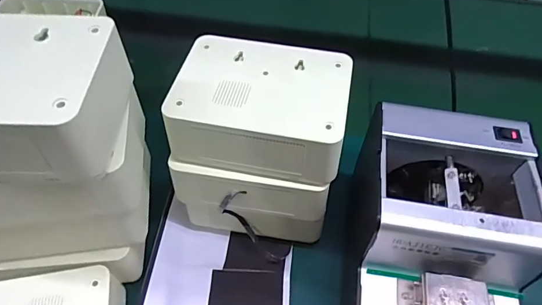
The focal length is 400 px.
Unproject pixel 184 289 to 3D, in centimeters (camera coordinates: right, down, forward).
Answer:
(-8.1, 12.8, 37.6)

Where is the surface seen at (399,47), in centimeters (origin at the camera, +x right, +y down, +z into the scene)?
(20.2, -16.6, 63.2)

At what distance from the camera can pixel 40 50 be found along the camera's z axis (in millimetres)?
255

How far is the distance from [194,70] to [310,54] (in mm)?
101

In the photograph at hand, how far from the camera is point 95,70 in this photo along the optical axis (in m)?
0.243

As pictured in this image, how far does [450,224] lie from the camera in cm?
27.4

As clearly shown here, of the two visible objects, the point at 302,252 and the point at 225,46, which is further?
the point at 302,252

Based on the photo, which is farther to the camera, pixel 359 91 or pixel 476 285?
pixel 359 91

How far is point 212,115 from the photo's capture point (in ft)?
0.988

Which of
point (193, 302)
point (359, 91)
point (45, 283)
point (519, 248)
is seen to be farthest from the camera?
point (359, 91)

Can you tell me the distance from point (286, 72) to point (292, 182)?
9.1 cm

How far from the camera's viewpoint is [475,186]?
36.7cm

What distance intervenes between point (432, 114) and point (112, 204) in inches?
10.34

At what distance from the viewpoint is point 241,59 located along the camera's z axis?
13.45 inches

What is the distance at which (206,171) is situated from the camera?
0.340m

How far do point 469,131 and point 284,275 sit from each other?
21.0 cm

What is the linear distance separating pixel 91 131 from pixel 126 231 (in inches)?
4.97

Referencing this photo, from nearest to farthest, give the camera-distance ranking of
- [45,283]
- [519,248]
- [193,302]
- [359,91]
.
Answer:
[519,248] < [45,283] < [193,302] < [359,91]

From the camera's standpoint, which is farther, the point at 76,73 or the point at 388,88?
the point at 388,88

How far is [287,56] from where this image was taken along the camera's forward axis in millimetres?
343

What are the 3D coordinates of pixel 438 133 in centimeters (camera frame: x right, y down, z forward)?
(13.6, -1.5, 32.5)

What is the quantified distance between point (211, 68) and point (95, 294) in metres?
0.208

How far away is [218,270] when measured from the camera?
0.397 meters
